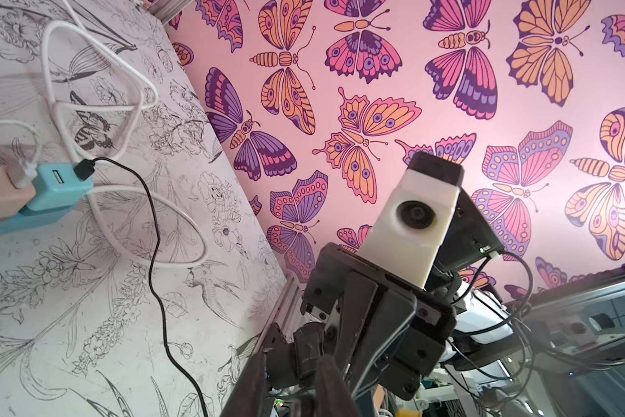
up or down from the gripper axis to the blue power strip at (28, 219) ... down
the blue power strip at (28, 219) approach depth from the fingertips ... 15.7 centimeters
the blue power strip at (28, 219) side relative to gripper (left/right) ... left
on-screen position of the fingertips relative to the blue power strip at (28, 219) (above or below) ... below
